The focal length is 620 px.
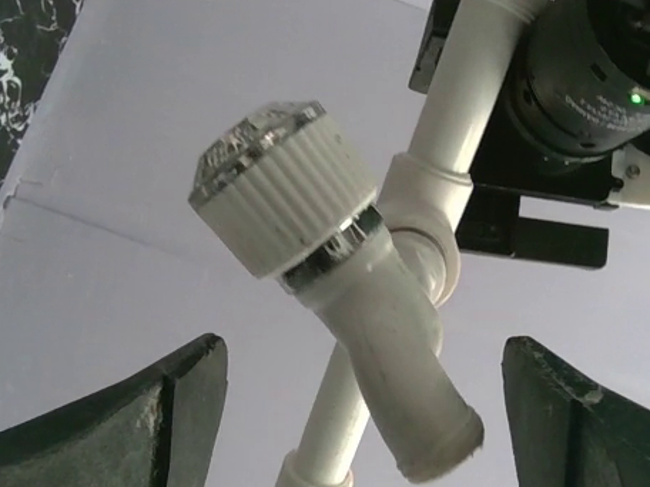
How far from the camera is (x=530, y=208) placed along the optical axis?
30.6cm

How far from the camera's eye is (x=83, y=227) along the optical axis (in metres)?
0.740

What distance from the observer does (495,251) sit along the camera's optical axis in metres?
0.279

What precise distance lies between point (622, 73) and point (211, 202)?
0.121 metres

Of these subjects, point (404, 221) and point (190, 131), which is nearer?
point (404, 221)

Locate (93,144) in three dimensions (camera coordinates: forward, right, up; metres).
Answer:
(0.756, -0.266, 0.114)

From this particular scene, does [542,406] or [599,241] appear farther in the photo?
[599,241]

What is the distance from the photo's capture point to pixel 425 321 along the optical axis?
137 mm

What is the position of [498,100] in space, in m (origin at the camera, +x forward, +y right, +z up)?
(0.236, 0.067, 0.055)

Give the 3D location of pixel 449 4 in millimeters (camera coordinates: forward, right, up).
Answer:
(296, 60, 115)

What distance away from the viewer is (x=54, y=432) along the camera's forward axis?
88 mm

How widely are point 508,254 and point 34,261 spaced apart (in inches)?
23.88

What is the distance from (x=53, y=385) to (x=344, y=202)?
0.675 metres

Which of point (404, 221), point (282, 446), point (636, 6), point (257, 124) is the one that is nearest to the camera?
point (257, 124)

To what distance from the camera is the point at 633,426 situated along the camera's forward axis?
3.18 inches

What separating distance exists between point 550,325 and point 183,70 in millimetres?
555

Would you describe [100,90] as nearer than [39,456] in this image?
No

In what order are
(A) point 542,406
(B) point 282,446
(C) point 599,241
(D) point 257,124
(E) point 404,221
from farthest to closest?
(B) point 282,446, (C) point 599,241, (E) point 404,221, (D) point 257,124, (A) point 542,406

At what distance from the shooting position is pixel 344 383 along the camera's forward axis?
0.256 m

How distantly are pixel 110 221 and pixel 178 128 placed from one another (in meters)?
0.135

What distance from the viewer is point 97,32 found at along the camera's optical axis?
775 mm

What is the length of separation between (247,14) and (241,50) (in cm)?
4.8

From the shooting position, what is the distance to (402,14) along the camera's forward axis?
2.685ft
